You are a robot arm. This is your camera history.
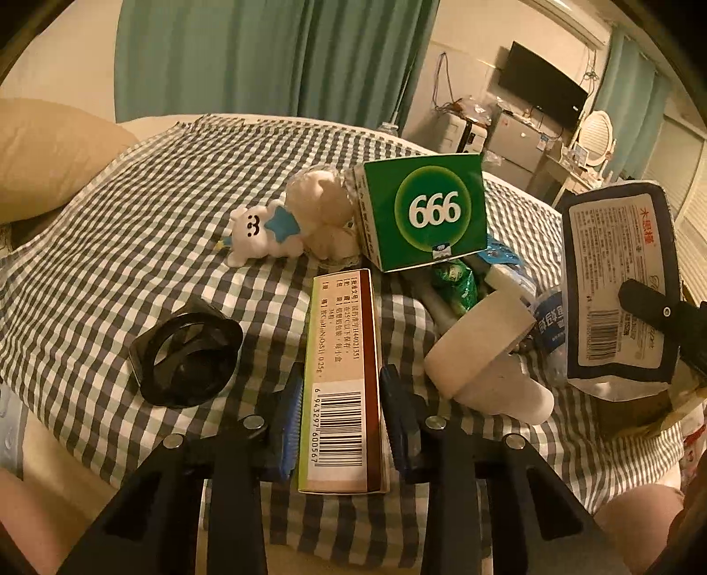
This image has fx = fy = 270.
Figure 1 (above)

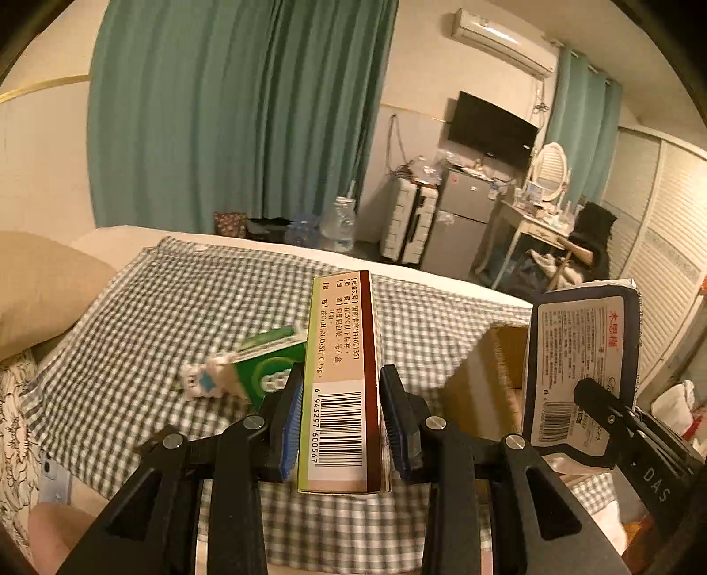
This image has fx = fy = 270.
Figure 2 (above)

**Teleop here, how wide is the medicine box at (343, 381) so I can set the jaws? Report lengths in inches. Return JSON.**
{"answer_in": 1.1}

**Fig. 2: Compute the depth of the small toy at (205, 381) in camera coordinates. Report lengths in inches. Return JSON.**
{"answer_in": 12.9}

